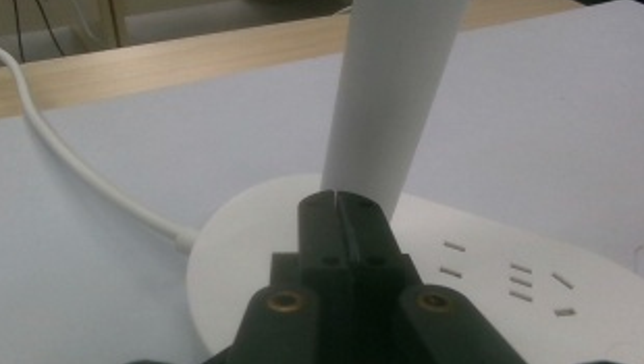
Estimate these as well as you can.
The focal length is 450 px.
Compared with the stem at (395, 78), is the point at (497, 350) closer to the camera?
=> yes
